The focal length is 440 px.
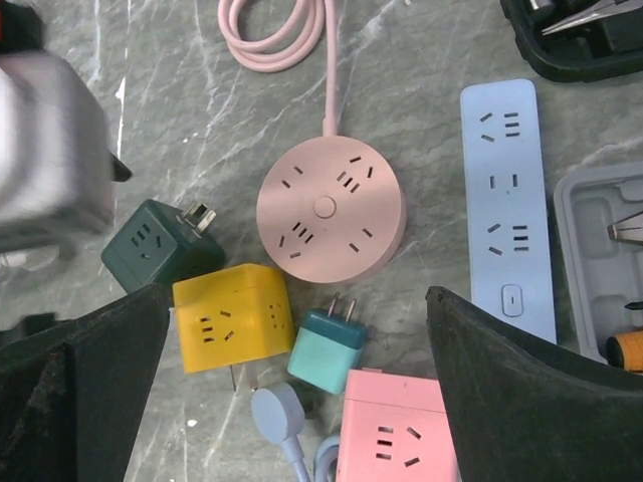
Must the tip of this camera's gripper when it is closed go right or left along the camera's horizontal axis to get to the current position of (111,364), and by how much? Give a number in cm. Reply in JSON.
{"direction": "left", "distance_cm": 4.3}

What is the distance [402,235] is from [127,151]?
0.255 meters

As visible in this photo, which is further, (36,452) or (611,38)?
(611,38)

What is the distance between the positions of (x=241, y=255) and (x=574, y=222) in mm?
225

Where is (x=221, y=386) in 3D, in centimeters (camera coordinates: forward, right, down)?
(32.6, -7.5, 10.9)

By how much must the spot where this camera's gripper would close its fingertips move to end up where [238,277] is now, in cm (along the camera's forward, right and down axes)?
(12.1, -4.3, 0.5)

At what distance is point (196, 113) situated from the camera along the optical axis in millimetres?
368

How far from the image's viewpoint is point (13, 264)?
39.1 cm

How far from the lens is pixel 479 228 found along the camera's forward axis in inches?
10.37

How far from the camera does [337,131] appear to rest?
0.316 metres

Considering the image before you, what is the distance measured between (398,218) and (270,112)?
0.470ft

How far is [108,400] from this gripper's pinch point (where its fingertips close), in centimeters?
6.5

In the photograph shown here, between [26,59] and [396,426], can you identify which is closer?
[26,59]

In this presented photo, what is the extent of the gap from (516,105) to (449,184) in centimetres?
6.3

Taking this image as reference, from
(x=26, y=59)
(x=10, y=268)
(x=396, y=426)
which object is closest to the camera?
(x=26, y=59)

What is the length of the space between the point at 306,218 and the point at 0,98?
21.2 cm

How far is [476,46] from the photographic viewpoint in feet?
1.007

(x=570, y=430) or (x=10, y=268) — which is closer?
(x=570, y=430)

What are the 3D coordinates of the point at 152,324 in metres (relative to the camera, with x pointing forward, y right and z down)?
(0.133, -0.052, 0.026)

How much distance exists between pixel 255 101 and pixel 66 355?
29.9cm

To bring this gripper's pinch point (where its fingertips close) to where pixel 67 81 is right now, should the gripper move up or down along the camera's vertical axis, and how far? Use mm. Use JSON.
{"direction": "up", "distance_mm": 56}

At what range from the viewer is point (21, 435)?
0.073 metres

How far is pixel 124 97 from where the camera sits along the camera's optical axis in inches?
15.48

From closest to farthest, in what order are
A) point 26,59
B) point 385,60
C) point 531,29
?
point 26,59 < point 531,29 < point 385,60

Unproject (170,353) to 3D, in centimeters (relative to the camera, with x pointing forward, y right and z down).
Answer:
(34.3, -12.0, 9.0)

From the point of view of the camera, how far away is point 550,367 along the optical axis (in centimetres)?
8.0

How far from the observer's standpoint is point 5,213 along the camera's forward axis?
0.308ft
